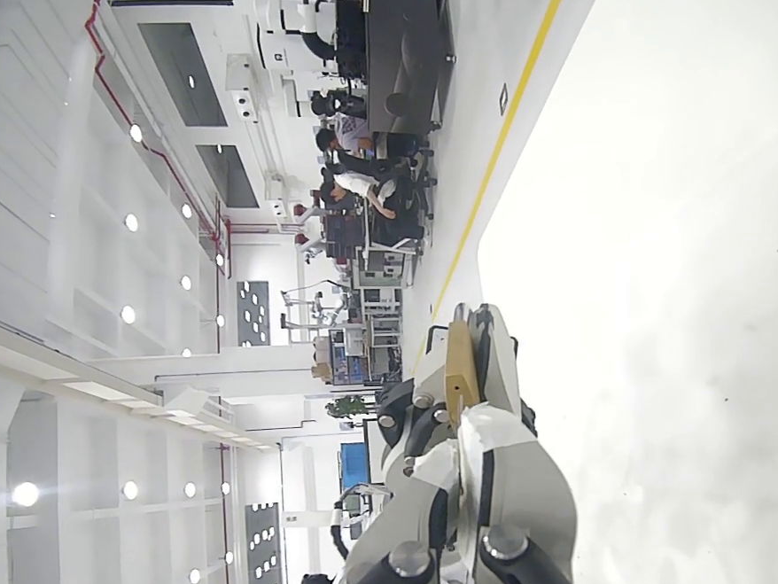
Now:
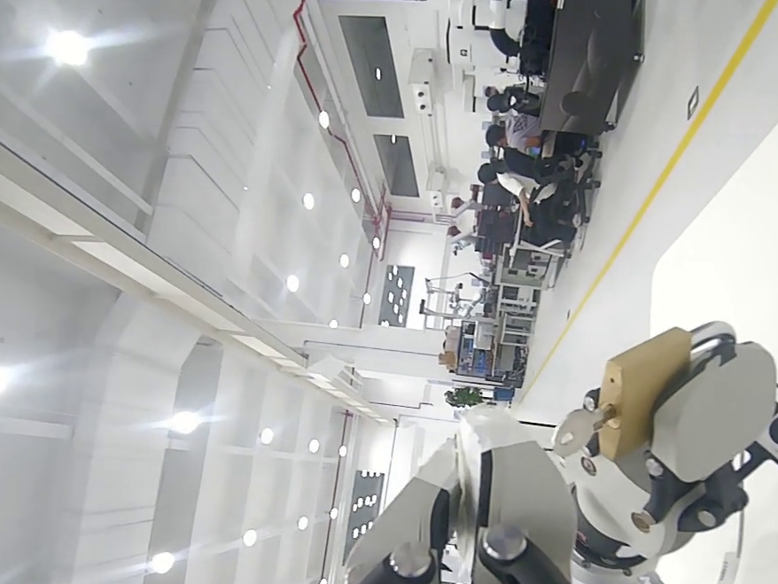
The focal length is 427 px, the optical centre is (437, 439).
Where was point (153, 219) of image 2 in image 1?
out of view
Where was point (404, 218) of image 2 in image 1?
[246, 231]
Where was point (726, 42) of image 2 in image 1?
[519, 42]
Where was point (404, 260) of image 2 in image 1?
[255, 275]
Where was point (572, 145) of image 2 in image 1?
[405, 146]
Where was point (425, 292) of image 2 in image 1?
[284, 305]
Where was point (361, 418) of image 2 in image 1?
[239, 449]
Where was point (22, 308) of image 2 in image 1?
out of view
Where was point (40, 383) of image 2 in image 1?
out of view
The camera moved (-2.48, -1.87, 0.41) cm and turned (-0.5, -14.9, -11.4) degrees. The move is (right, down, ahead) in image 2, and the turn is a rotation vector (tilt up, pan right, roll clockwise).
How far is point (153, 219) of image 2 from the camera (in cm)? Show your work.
Same point in image 1: out of view, so can't triangulate
Estimated depth ≈ 367.4 cm
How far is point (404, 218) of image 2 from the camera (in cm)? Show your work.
Same point in image 1: (246, 231)
Lens distortion: small
With the camera's turn undone = (246, 231) rotated by (0.5, 14.9, 11.4) degrees = (408, 219)
Disparity in x = 408 - 404 = 4 px, too small to triangulate
Estimated depth ≈ 747.5 cm
